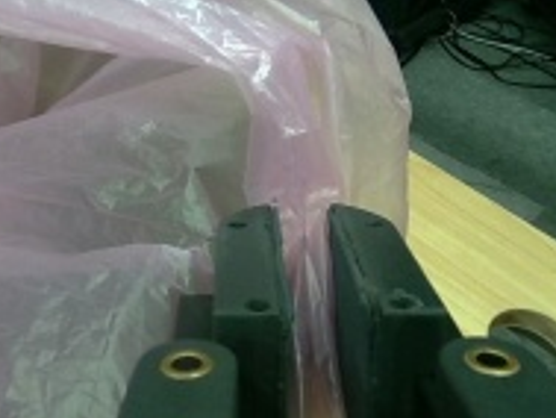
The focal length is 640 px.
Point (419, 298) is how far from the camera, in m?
0.078
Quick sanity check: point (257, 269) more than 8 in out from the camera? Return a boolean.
false
